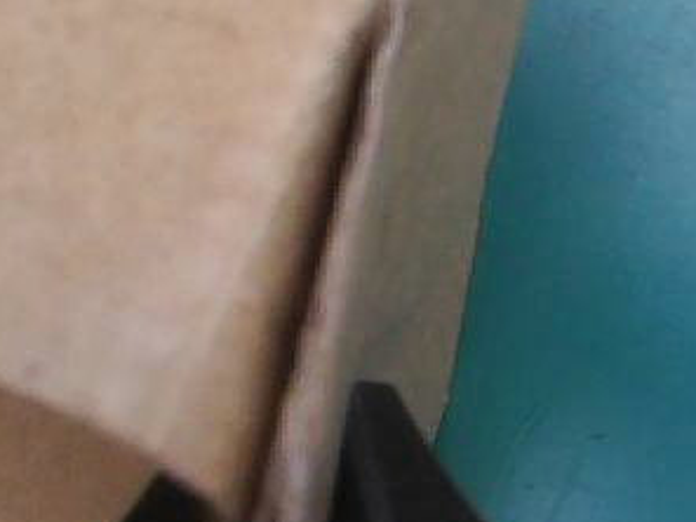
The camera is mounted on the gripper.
Q1. Can you tell how far pixel <645, 342> is from the camera?
A1. 247 mm

Q2. How much greater is the camera distance to pixel <678, 302> than to pixel <243, 497>?
A2. 158 mm

Q3. What is the distance between the camera and pixel <551, 330>?
A3. 252 mm

